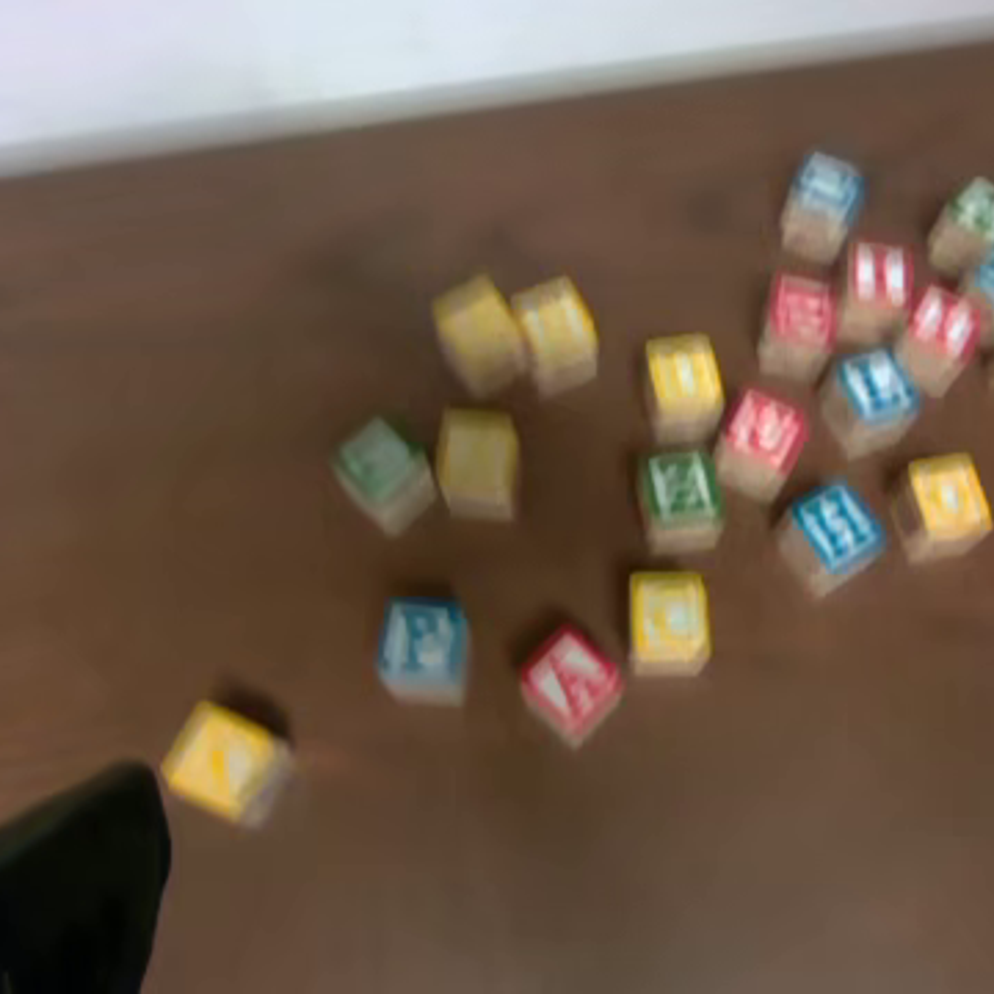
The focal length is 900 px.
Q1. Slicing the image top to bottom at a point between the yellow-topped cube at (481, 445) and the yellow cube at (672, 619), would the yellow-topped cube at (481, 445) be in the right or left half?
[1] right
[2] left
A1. [2] left

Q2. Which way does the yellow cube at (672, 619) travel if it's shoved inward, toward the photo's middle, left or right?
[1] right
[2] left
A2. [2] left

